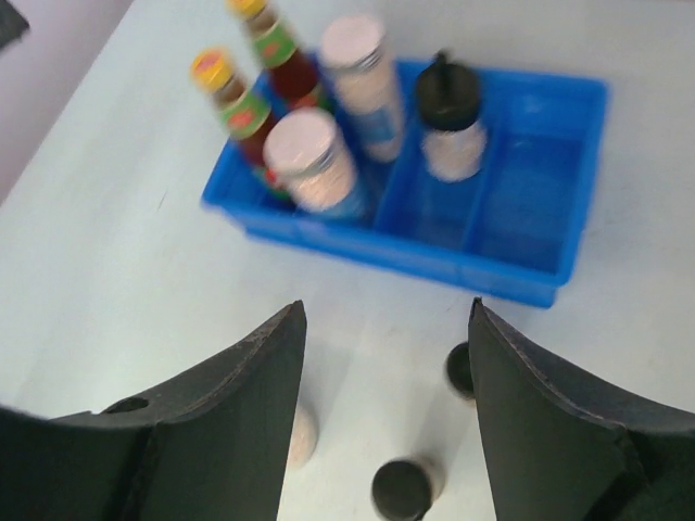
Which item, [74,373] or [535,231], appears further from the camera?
[74,373]

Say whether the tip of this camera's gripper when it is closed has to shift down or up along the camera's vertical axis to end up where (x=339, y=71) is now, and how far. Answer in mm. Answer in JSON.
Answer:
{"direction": "up", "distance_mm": 177}

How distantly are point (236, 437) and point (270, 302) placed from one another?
0.42 m

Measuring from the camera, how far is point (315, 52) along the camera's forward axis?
0.50 metres

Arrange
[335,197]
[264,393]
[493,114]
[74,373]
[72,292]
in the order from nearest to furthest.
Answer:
[264,393] < [335,197] < [493,114] < [74,373] < [72,292]

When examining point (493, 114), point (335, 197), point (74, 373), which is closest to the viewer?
point (335, 197)

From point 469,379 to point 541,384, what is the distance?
10.04 inches

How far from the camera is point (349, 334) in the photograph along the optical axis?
18.30 inches

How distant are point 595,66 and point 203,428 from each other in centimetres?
56.6

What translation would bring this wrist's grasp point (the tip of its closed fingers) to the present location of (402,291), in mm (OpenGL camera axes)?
(43, -14, -315)

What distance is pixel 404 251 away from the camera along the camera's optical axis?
1.271 feet

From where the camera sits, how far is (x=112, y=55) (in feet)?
2.39

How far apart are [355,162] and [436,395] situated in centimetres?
26.7

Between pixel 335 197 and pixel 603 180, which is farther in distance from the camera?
pixel 603 180

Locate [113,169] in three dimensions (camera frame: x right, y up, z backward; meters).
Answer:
(-0.304, 0.119, -0.640)

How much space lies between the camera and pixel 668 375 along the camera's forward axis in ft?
1.21

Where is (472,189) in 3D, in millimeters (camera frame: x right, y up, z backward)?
(131, 74, -476)

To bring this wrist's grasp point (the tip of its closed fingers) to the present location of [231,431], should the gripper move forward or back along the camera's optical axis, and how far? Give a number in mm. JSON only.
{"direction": "back", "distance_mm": 69}

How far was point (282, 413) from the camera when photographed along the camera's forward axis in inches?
4.61

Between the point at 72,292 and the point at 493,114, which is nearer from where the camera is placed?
the point at 493,114

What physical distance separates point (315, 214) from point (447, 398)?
20.5cm

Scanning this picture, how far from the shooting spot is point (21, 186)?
68.2 centimetres

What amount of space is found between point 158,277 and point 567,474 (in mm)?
552

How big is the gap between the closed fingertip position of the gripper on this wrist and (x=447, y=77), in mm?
294

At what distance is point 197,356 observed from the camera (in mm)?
506

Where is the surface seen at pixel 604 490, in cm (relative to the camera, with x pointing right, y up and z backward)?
(3.2, -2.9, -5.6)

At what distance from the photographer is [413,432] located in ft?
1.36
